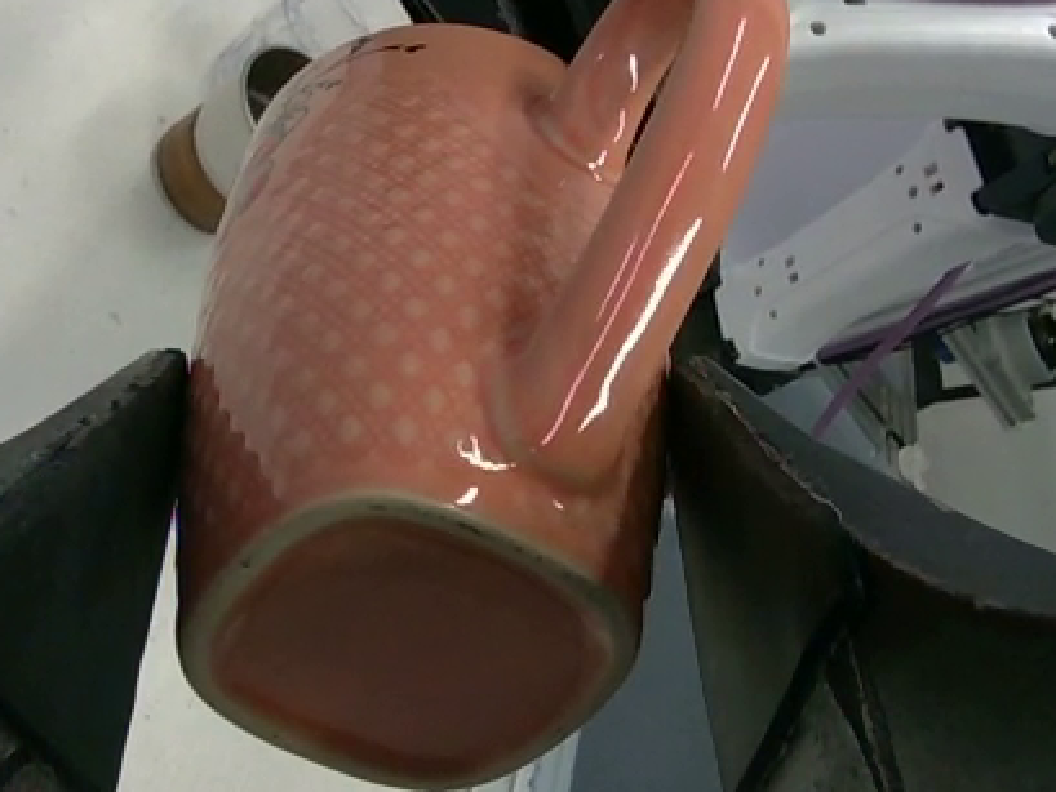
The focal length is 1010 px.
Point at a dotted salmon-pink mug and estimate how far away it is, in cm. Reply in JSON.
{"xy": [450, 279], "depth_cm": 12.2}
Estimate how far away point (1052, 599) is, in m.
0.063
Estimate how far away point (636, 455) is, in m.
0.122
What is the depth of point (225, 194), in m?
0.497
